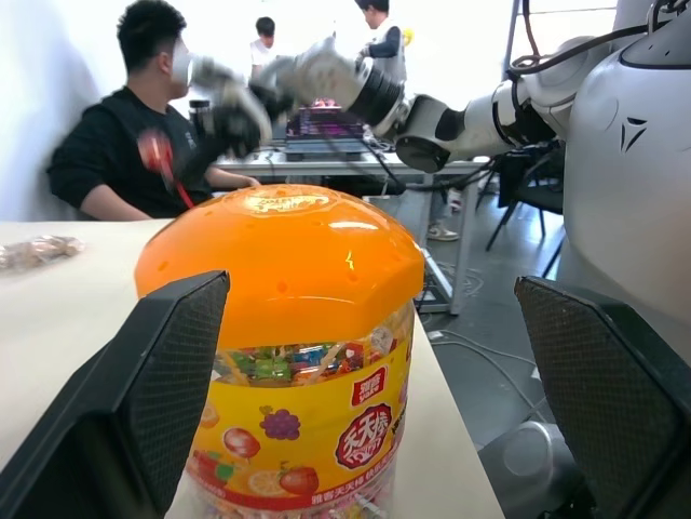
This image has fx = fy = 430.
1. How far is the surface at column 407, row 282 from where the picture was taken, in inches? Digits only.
7.2
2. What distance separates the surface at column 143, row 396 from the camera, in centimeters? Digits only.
6.0
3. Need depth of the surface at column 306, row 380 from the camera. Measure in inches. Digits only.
6.4
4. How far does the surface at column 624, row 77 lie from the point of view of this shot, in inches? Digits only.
10.5
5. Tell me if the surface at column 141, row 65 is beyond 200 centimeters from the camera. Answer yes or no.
no
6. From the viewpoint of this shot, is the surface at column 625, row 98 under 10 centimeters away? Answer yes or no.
no
